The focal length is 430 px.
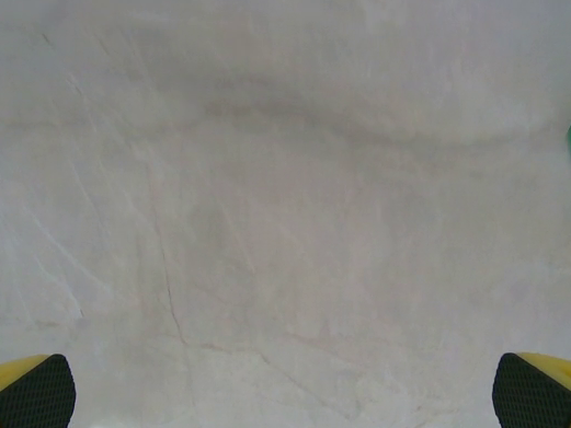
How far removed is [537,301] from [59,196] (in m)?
0.255

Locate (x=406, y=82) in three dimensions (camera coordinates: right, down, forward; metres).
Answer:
(0.065, -0.071, 0.231)

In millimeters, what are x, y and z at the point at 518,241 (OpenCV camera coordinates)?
(130, 15, 241)

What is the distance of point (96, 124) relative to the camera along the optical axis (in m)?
0.198

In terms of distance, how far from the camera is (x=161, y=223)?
0.202 m

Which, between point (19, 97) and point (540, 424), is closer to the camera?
point (540, 424)

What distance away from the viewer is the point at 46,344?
0.189m

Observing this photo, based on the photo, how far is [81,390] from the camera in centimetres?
19.1

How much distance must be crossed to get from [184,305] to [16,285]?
0.074 meters

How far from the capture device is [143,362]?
0.647ft

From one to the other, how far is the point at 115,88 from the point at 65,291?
97 millimetres

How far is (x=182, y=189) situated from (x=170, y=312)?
0.191 feet

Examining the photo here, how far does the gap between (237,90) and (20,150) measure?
10.3 centimetres

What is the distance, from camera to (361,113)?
0.738 feet

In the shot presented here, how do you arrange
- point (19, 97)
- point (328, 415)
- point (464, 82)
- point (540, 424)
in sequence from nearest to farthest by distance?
point (540, 424) < point (19, 97) < point (328, 415) < point (464, 82)

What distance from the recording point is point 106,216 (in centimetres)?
19.7

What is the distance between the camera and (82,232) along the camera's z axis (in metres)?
0.195

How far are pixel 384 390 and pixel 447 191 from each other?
0.110 m

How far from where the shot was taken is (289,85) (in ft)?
0.715

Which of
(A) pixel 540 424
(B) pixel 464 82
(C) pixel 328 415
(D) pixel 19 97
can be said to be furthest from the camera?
(B) pixel 464 82

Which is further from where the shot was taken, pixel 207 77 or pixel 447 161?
pixel 447 161

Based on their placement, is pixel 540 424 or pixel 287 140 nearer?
pixel 540 424

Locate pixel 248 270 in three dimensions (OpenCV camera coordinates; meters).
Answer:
(-0.018, 0.028, 0.209)
